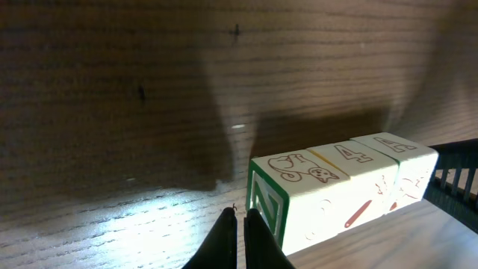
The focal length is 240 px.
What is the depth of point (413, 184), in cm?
11.5
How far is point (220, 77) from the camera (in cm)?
8.8
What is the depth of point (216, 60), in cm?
8.5
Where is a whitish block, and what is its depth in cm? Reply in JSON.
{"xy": [415, 157], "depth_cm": 10.9}
